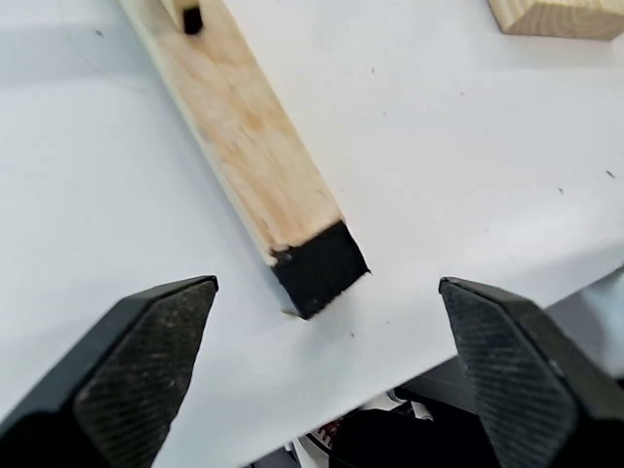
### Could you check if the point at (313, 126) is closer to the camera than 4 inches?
no

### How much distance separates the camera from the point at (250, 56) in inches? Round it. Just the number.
5

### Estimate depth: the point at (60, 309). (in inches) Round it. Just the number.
4

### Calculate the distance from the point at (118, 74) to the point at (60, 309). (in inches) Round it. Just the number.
4

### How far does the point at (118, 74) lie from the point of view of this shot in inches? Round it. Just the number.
5

